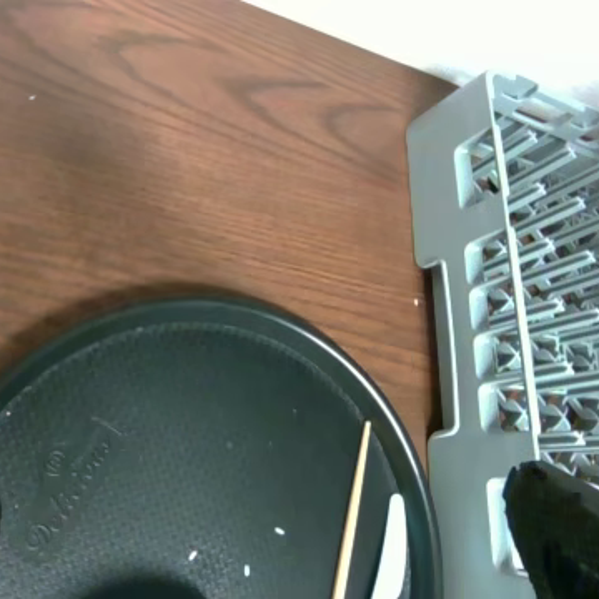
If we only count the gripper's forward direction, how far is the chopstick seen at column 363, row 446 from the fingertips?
25.8 centimetres.

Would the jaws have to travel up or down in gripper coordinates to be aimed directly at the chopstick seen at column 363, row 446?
Down.

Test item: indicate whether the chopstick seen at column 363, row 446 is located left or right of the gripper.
Right.

